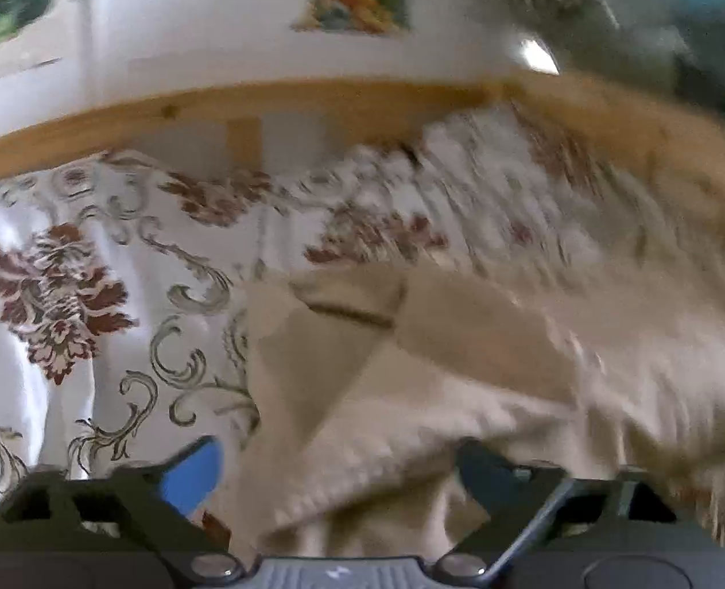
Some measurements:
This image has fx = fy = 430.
<question>The spot at (125, 341) or the spot at (372, 244), farther from camera?
A: the spot at (125, 341) B: the spot at (372, 244)</question>
<answer>B</answer>
<question>Quick one: depth of the spot at (325, 330)?
A: 78 millimeters B: 39 millimeters C: 157 millimeters D: 316 millimeters</question>
<answer>D</answer>
<question>Measure the straight-line distance from the spot at (372, 244) to the spot at (494, 239).
A: 156 millimeters B: 306 millimeters</question>
<answer>A</answer>
<question>Is the spot at (494, 239) at less than 800 millimeters from the camera?
A: Yes B: No</question>
<answer>A</answer>
<question>what is distance between the spot at (363, 250) and the spot at (146, 345)
A: 122 millimeters B: 454 millimeters C: 235 millimeters</question>
<answer>C</answer>
<question>Say the depth of the spot at (146, 345).
A: 305 millimeters B: 158 millimeters</question>
<answer>A</answer>
<question>How far is the spot at (45, 388) from the spot at (125, 341)?
A: 85 millimeters B: 39 millimeters C: 58 millimeters</question>
<answer>A</answer>
<question>Which is closest to the camera between the spot at (45, 388) and the spot at (363, 250)?
A: the spot at (363, 250) B: the spot at (45, 388)</question>
<answer>B</answer>
